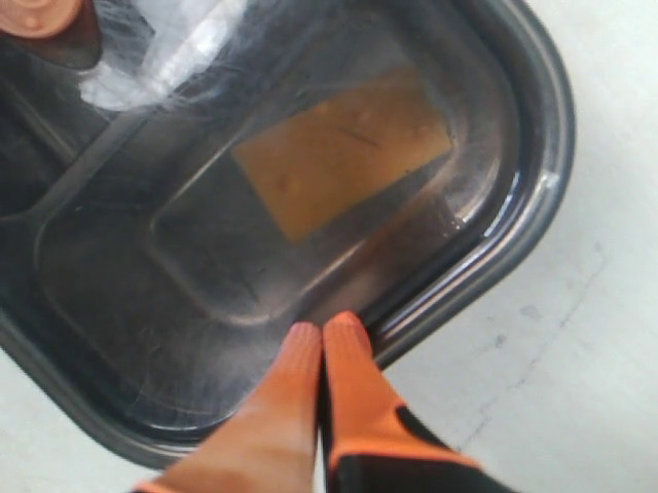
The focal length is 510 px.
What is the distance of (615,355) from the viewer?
0.17 m

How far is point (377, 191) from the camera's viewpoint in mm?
166

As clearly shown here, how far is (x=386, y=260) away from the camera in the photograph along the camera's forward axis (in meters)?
0.17

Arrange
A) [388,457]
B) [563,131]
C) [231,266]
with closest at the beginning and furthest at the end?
[388,457], [563,131], [231,266]

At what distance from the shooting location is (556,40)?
152 mm

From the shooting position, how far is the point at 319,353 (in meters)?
0.10

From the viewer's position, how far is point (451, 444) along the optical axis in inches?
7.45

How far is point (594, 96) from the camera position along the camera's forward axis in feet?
0.51

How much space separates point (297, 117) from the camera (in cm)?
16.7

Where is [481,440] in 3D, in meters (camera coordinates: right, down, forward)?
(0.056, 0.079, 0.187)

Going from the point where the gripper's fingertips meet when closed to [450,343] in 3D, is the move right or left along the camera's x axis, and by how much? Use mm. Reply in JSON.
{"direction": "right", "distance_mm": 44}

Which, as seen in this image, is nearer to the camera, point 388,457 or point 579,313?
point 388,457

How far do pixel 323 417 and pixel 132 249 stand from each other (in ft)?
0.38

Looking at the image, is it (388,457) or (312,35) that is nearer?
(388,457)

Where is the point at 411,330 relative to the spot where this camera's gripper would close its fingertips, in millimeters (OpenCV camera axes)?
(21, -7, 1)

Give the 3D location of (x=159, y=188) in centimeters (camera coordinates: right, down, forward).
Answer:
(-6.0, -1.3, 18.3)

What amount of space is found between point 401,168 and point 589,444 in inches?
4.69

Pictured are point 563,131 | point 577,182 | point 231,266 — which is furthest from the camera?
point 231,266

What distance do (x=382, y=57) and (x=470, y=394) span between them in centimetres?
12.1

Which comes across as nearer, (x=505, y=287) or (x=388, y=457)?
(x=388, y=457)

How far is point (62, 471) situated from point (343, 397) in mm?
200

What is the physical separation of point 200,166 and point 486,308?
111mm

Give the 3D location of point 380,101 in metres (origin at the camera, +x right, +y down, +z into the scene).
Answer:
(0.017, -0.039, 0.160)

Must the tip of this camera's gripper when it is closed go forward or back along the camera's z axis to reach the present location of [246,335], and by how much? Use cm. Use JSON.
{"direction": "forward", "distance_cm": 6.1}

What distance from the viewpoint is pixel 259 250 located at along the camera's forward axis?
17.9 cm

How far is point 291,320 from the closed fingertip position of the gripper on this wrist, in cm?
6.0

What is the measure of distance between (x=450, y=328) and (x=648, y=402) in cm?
7.0
